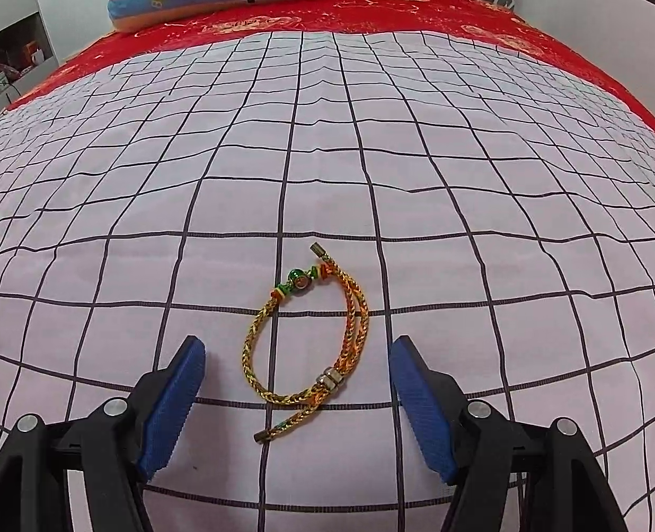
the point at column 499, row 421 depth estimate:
68 mm
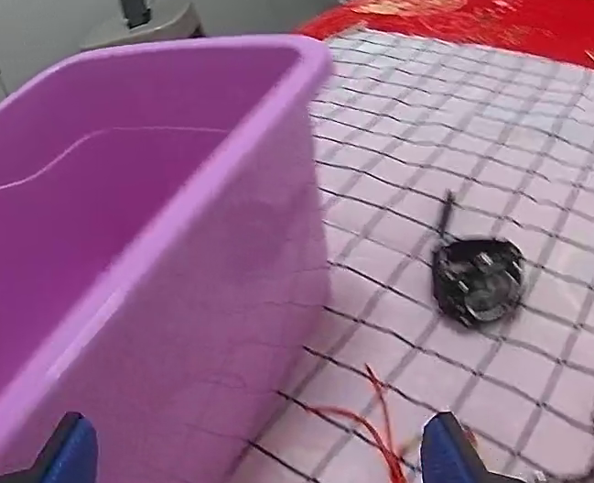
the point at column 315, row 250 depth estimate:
361 mm
